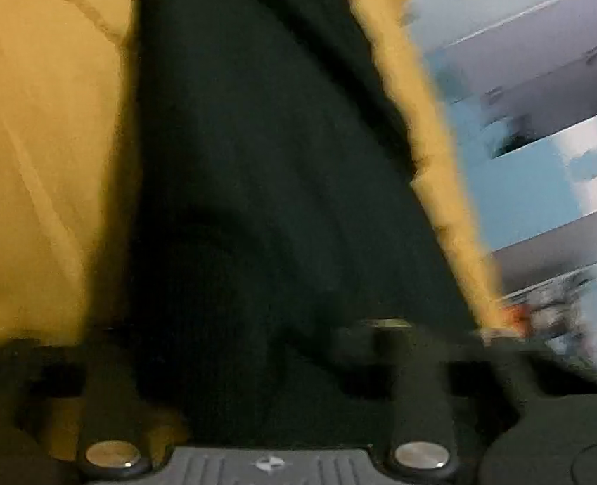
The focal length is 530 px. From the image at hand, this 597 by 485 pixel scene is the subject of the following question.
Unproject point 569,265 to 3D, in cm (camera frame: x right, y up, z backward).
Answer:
(127.4, -13.5, -225.7)

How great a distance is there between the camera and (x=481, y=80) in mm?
2255

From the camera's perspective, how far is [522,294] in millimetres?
2251

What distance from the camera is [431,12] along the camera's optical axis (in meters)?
2.401

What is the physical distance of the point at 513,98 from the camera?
2.369 metres

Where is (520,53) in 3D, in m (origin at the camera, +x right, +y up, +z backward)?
(1.014, 0.828, -2.123)

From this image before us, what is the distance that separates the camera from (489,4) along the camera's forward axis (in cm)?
235.7

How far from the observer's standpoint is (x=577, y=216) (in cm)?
188.9

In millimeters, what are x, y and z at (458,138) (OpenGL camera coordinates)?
(736, 460, -2300)

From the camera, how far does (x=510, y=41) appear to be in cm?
207.1

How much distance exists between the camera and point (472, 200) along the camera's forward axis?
2148mm

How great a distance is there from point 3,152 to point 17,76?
0.032 metres

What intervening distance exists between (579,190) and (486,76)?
70.2 cm

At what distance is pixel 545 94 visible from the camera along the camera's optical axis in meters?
2.355
